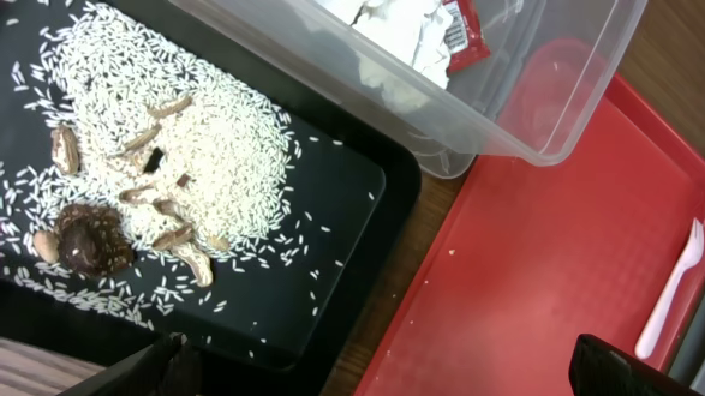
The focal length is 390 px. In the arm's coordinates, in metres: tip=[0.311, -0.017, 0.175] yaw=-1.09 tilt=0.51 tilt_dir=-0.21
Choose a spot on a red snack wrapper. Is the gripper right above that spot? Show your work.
Red snack wrapper: pixel (468, 48)
Going straight down, the gripper lands at: (293, 248)
Offset right in the picture ~ 0.126 m
Offset up in the picture ~ 0.146 m
Picture right, in the arm's axes = (cos(yaw), sin(yaw)) = (cos(-1.09), sin(-1.09)) = (0.462, -0.887)
Picture up, in the arm's axes = (-sin(yaw), cos(yaw)) = (0.887, 0.462)
Move = offset right * picture right + offset up * picture up = 0.126 * (0.462, -0.887) + 0.146 * (0.887, 0.462) = (0.188, -0.044) m
Goal = tip + move = (0.311, -0.017) + (0.188, -0.044) = (0.499, -0.061) m
Length of the move = sqrt(0.188**2 + (-0.044)**2) = 0.193 m
Lined up (within 0.02 m)? 0.193 >= 0.02, so no
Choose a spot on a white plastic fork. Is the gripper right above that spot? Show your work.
White plastic fork: pixel (689, 258)
Going straight down, the gripper lands at: (293, 248)
Offset right in the picture ~ 0.400 m
Offset up in the picture ~ -0.027 m
Picture right, in the arm's axes = (cos(yaw), sin(yaw)) = (cos(-1.09), sin(-1.09)) = (0.462, -0.887)
Picture up, in the arm's axes = (-sin(yaw), cos(yaw)) = (0.887, 0.462)
Move = offset right * picture right + offset up * picture up = 0.400 * (0.462, -0.887) + (-0.027) * (0.887, 0.462) = (0.161, -0.367) m
Goal = tip + move = (0.311, -0.017) + (0.161, -0.367) = (0.472, -0.384) m
Length of the move = sqrt(0.161**2 + (-0.367)**2) = 0.401 m
Lined up (within 0.02 m)? 0.401 >= 0.02, so no
